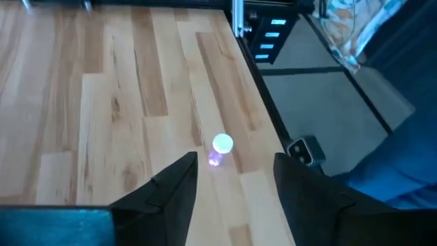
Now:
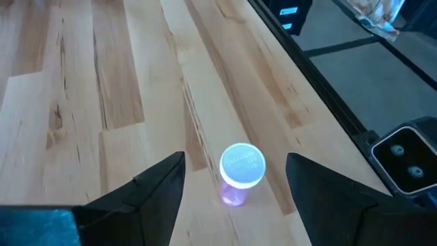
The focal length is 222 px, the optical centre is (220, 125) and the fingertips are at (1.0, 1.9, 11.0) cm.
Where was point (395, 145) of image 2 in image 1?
[296, 146]
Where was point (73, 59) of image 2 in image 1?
[122, 67]
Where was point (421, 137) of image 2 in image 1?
[305, 144]
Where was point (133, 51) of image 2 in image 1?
[161, 67]
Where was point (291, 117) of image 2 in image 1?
[250, 124]
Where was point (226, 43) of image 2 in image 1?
[219, 71]
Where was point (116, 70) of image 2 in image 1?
[150, 79]
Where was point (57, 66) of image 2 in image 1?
[112, 71]
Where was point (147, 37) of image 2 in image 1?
[169, 58]
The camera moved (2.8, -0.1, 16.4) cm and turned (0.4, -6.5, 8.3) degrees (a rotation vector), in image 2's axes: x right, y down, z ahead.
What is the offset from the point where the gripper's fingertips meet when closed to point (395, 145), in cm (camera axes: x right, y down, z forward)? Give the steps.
In image 1: (296, 146)
Lens distortion: small
Corrected for the turn = (296, 146) rotated by (-0.4, 6.5, -8.3) degrees = (328, 135)
Parallax in x = 328 - 395 = -67 px
Pixels from centre = 328 - 220 = 108 px
Depth = (focal length · move right - pixels from centre · move ahead) / parallax = (222 · 2.8 - 108 · 16.4) / (-67) = (621.6 - 1771.2) / (-67) = -1149.6 / (-67) = 17.2 cm
Right of the camera ≈ 13.7 cm
Down from the camera ≈ 1.6 cm
Offset = (right, down, depth) - fingertips = (13.7, 1.6, 17.2) - (1.0, 1.9, 11.0) = (12.7, -0.3, 6.2) cm
If I closed now, would that point be between the fingertips? no
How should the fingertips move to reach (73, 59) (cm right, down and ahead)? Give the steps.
In image 1: (122, 67)
Lens distortion: small
Corrected for the turn = (122, 67) rotated by (-0.4, 6.5, -8.3) degrees = (144, 83)
Parallax in x = 144 - 73 = 71 px
Pixels from centre = 144 - 220 = -76 px
Depth = (focal length · move right - pixels from centre · move ahead) / parallax = (222 · 2.8 - (-76) · 16.4) / 71 = (621.6 - (-1246.4)) / 71 = 1868 / 71 = 26.3 cm
Right of the camera ≈ -17.6 cm
Down from the camera ≈ -7.9 cm
Offset = (right, down, depth) - fingertips = (-17.6, -7.9, 26.3) - (1.0, 1.9, 11.0) = (-18.6, -9.8, 15.3) cm
If I closed now, would that point be between the fingertips? no
